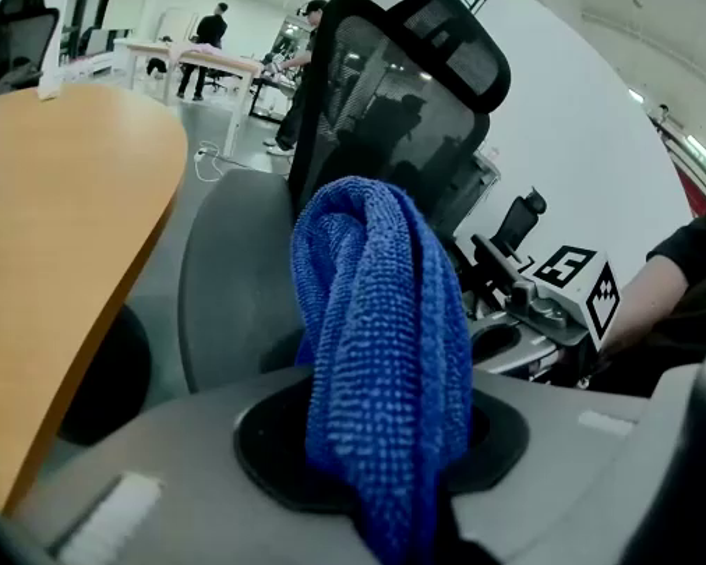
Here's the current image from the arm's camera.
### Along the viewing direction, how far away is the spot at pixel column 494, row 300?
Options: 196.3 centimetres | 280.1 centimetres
196.3 centimetres

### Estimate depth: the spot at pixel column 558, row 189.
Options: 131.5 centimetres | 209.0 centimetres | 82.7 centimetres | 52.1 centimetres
131.5 centimetres

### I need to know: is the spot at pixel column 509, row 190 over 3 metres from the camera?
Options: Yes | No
No

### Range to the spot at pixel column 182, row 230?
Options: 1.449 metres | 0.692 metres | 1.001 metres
1.001 metres

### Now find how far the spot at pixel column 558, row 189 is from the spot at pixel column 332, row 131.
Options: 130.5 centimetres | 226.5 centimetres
226.5 centimetres

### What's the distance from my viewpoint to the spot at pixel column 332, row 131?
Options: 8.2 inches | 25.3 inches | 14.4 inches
14.4 inches

